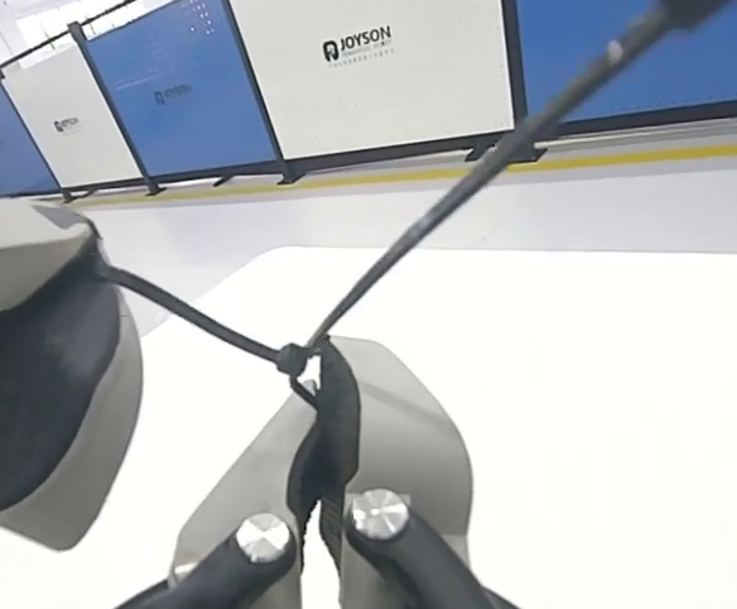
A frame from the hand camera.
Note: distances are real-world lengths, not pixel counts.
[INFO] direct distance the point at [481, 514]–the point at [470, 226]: 6.1 ft
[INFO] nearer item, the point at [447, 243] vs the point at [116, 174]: the point at [447, 243]
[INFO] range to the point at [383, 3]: 8.4 ft
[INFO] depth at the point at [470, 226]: 6.9 ft
